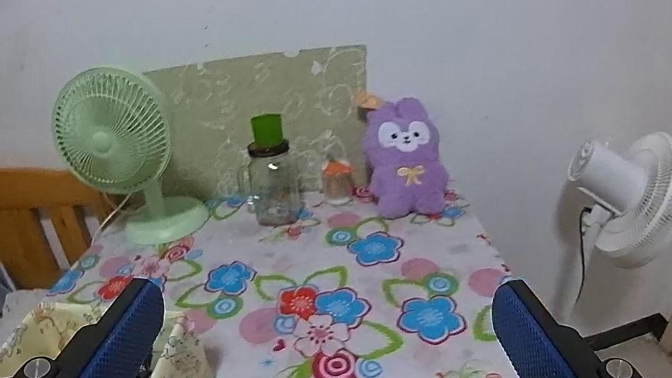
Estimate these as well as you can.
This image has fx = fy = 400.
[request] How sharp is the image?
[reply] It is somewhat soft and grainy, but the main objects are still easy to make out.
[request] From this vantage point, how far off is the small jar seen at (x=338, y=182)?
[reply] 73 cm.
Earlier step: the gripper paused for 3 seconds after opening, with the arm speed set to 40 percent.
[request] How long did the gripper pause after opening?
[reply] 3 seconds
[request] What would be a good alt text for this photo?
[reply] A table with a flowery cover holds a green fan, a glass jug, a small jar and a purple plush toy, with a white fan off to the right.
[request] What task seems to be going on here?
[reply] The gripper seems to be facing a table of household items, perhaps to pick one up, but the exact task isn't clear.
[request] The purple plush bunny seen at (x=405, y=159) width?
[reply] 13 cm.
